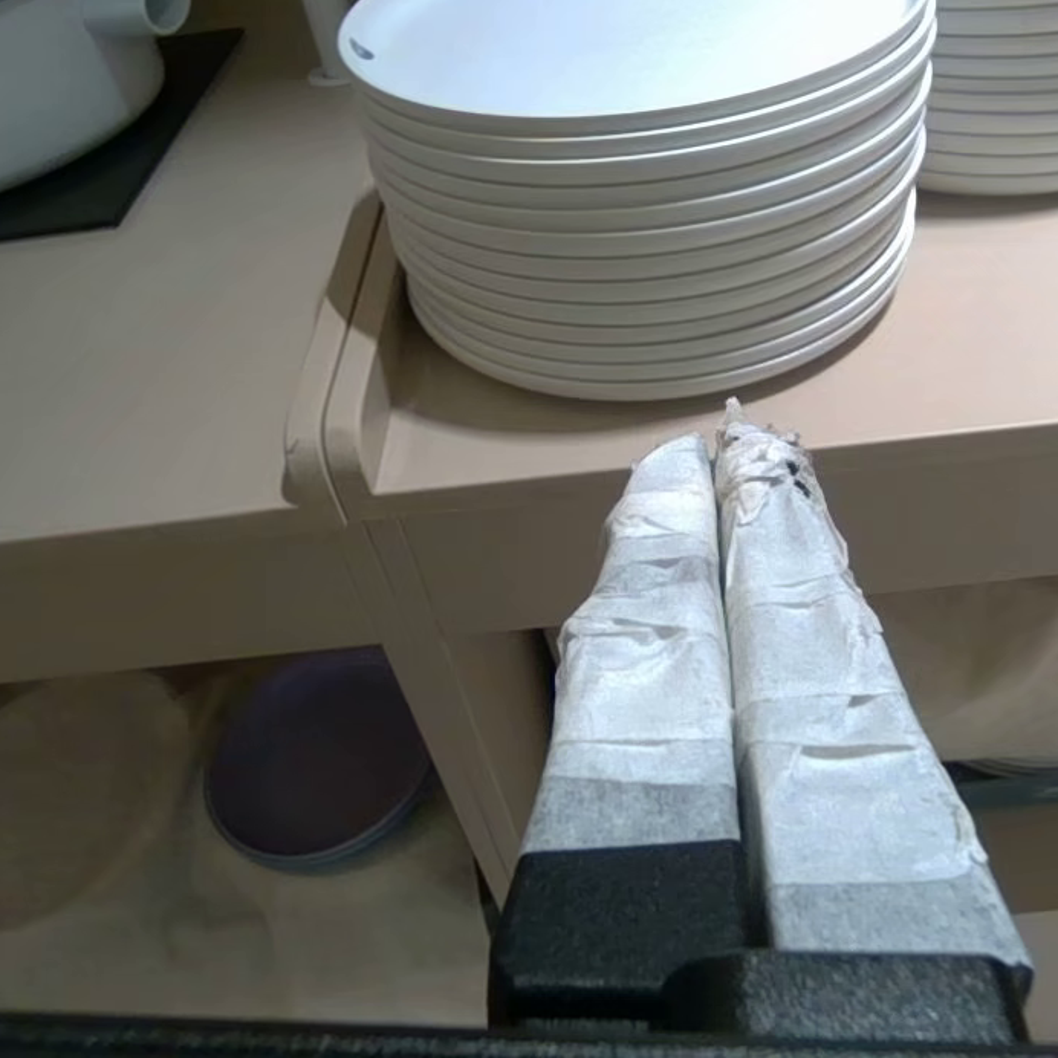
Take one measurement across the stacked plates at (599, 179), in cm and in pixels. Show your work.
Actual size ≈ 21.4 cm
Endpoints: (375, 179), (915, 179)
Apparent size = 915 - 375 = 540 px
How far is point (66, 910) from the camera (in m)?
0.734
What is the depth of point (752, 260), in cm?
36.3
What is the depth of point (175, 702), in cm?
84.0
